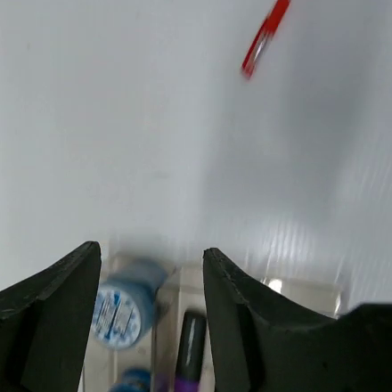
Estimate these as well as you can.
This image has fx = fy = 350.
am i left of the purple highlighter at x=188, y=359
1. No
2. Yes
2
